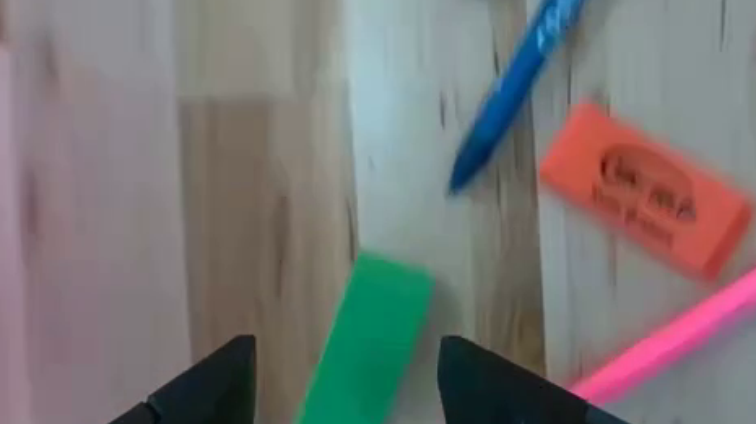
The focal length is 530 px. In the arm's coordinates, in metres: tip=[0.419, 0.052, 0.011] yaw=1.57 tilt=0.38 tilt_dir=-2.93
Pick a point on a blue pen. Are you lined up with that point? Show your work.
Blue pen: at (477, 147)
Where the gripper would land: (357, 352)
Error right in the picture: about 0.029 m
Error up in the picture: about 0.049 m
Picture right, in the arm's axes = (cos(yaw), sin(yaw)) = (cos(1.57), sin(1.57)) = (0.001, 1.000)
Picture up, in the arm's axes = (-sin(yaw), cos(yaw)) = (-1.000, 0.001)
Move = error right * picture right + error up * picture up = 0.029 * (0.001, 1.000) + 0.049 * (-1.000, 0.001) = (-0.049, 0.029) m
Target = tip + move = (0.419, 0.052) + (-0.049, 0.029) = (0.370, 0.081) m
Length of the move = sqrt((-0.049)^2 + 0.029^2) = 0.057 m
Lined up (within 0.02 m)? 0.057 >= 0.02, so no
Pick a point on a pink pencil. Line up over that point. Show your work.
Pink pencil: at (651, 356)
Where the gripper would land: (357, 352)
Error right in the picture: about 0.068 m
Error up in the picture: about -0.001 m
Picture right, in the arm's axes = (cos(yaw), sin(yaw)) = (cos(1.57), sin(1.57)) = (0.001, 1.000)
Picture up, in the arm's axes = (-sin(yaw), cos(yaw)) = (-1.000, 0.001)
Move = error right * picture right + error up * picture up = 0.068 * (0.001, 1.000) + (-0.001) * (-1.000, 0.001) = (0.001, 0.068) m
Target = tip + move = (0.419, 0.052) + (0.001, 0.068) = (0.420, 0.120) m
Length of the move = sqrt(0.001^2 + 0.068^2) = 0.068 m
Lined up before moving (within 0.02 m)? 0.068 >= 0.02, so no
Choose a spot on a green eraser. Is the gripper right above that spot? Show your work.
Green eraser: at (376, 330)
Where the gripper would land: (357, 352)
Error right in the picture: about 0.005 m
Error up in the picture: about 0.005 m
Picture right, in the arm's axes = (cos(yaw), sin(yaw)) = (cos(1.57), sin(1.57)) = (0.001, 1.000)
Picture up, in the arm's axes = (-sin(yaw), cos(yaw)) = (-1.000, 0.001)
Move = error right * picture right + error up * picture up = 0.005 * (0.001, 1.000) + 0.005 * (-1.000, 0.001) = (-0.005, 0.005) m
Target = tip + move = (0.419, 0.052) + (-0.005, 0.005) = (0.414, 0.057) m
Length of the move = sqrt((-0.005)^2 + 0.005^2) = 0.007 m
Lined up (within 0.02 m)? 0.007 < 0.02, so yes
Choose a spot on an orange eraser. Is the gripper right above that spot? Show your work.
Orange eraser: at (615, 171)
Where the gripper would land: (357, 352)
Error right in the picture: about 0.060 m
Error up in the picture: about 0.042 m
Picture right, in the arm's axes = (cos(yaw), sin(yaw)) = (cos(1.57), sin(1.57)) = (0.001, 1.000)
Picture up, in the arm's axes = (-sin(yaw), cos(yaw)) = (-1.000, 0.001)
Move = error right * picture right + error up * picture up = 0.060 * (0.001, 1.000) + 0.042 * (-1.000, 0.001) = (-0.042, 0.060) m
Target = tip + move = (0.419, 0.052) + (-0.042, 0.060) = (0.377, 0.112) m
Length of the move = sqrt((-0.042)^2 + 0.060^2) = 0.073 m
Lined up (within 0.02 m)? 0.073 >= 0.02, so no
